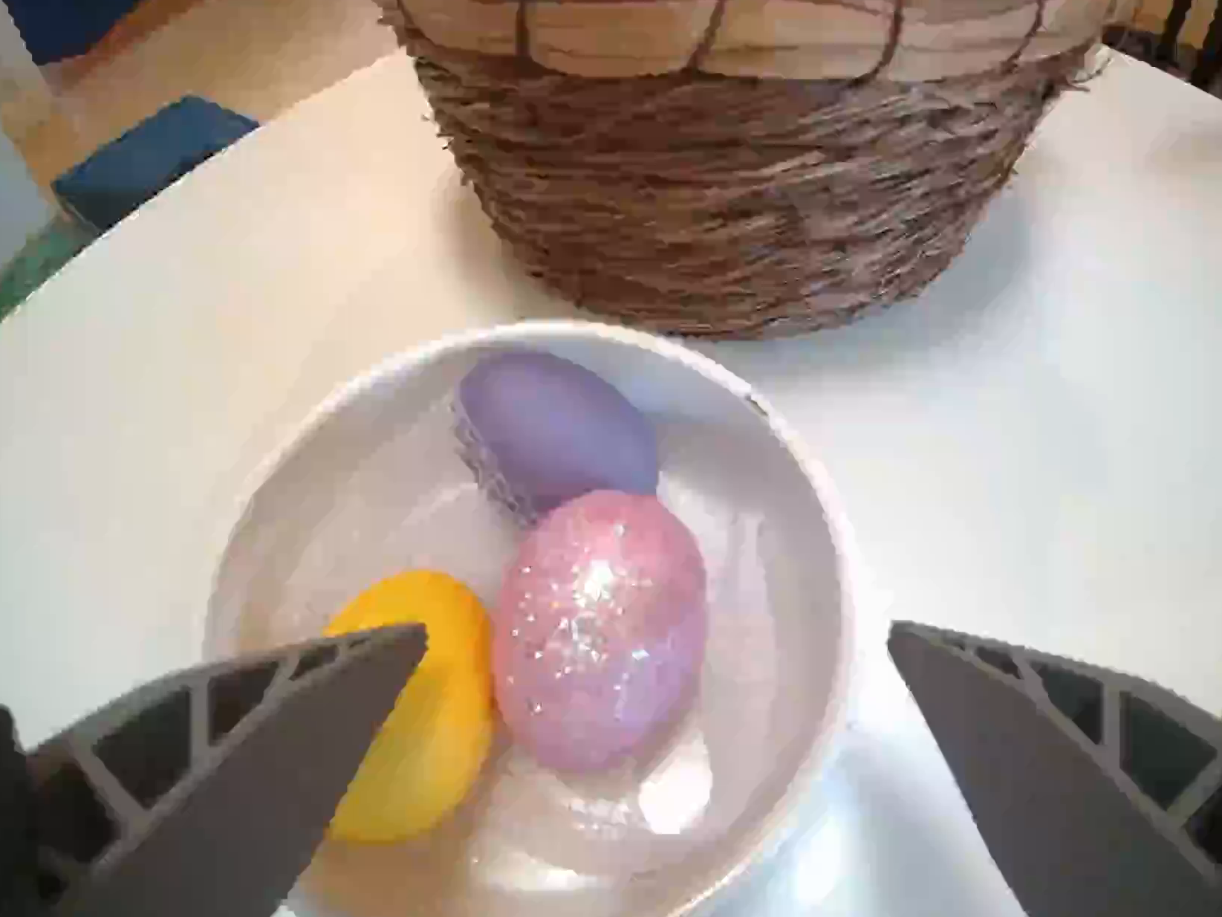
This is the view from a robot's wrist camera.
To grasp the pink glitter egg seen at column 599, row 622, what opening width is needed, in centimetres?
4.1 centimetres.
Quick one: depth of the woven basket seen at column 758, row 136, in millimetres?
169 millimetres.
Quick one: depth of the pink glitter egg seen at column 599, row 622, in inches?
5.2 inches.
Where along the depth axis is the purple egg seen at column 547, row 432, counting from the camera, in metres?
0.163 metres.
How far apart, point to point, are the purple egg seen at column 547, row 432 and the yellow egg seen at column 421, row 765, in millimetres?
73 millimetres.
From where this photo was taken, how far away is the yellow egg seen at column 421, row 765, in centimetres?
12.6 centimetres.
